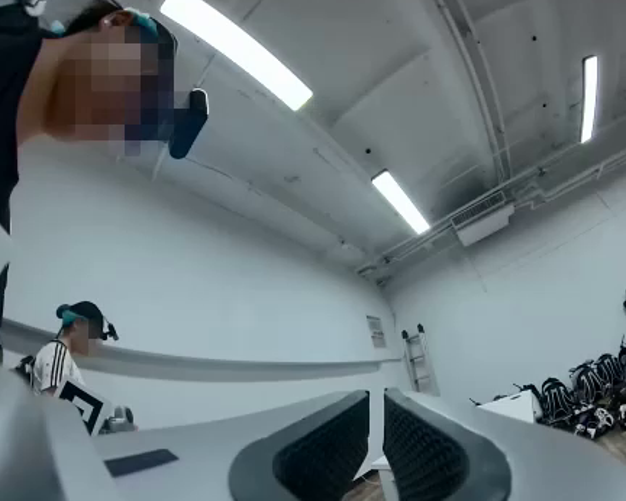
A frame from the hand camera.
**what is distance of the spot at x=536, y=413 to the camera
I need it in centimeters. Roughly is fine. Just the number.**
119

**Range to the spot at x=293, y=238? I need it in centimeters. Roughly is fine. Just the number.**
310

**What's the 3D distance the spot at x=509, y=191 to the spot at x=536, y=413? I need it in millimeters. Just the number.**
3208

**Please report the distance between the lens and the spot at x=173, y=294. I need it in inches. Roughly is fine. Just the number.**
66

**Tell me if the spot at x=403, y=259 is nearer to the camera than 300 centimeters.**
No

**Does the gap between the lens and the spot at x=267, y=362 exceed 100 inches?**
No

